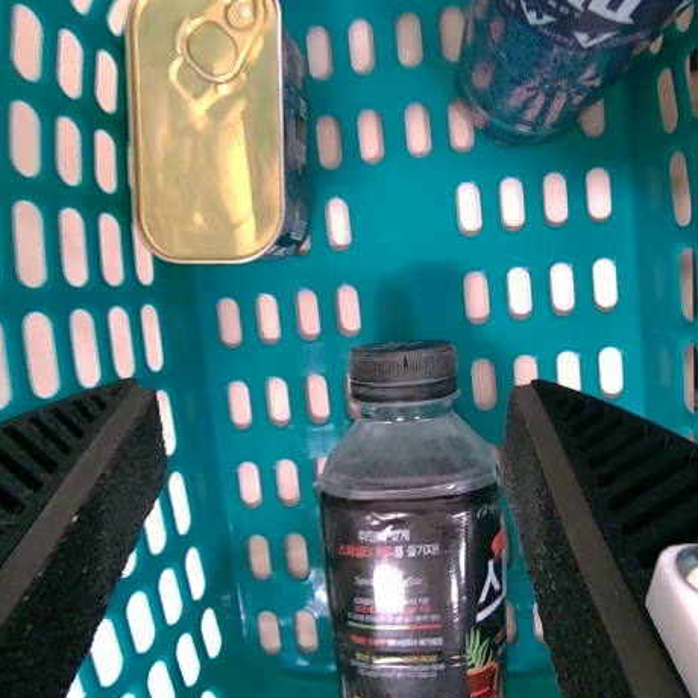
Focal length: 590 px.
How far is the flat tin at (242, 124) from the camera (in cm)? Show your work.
True size ≈ 6.4 cm
Opposite edges: (129, 126), (305, 123)
Size in the image = √((305 - 129)² + (126 - 123)²) = 176 px
Distance from the camera = focal length × true size / size in the image = 590 × 6.4 / 176 = 21.5 cm
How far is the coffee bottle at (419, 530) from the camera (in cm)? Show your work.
True size ≈ 6.2 cm
Opposite edges: (322, 538), (502, 525)
Size in the image = √((502 - 322)² + (538 - 525)²) = 180 px
Distance from the camera = focal length × true size / size in the image = 590 × 6.2 / 180 = 20.3 cm
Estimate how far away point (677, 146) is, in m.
0.207
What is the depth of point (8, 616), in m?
0.066
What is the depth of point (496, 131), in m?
0.230
